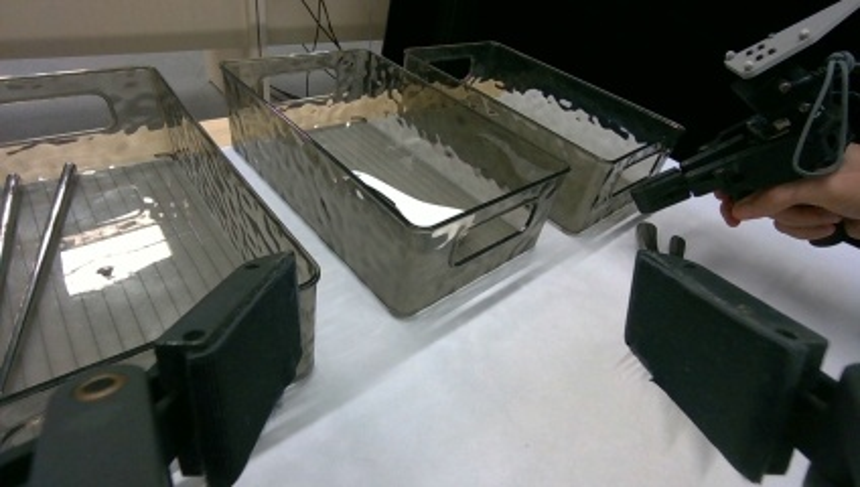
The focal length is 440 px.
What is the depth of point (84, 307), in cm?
25.0
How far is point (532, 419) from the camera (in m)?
0.25
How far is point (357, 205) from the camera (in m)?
0.27
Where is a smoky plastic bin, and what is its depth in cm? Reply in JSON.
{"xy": [418, 187], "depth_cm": 40.4}
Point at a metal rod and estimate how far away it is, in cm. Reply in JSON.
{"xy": [67, 177], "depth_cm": 32.5}
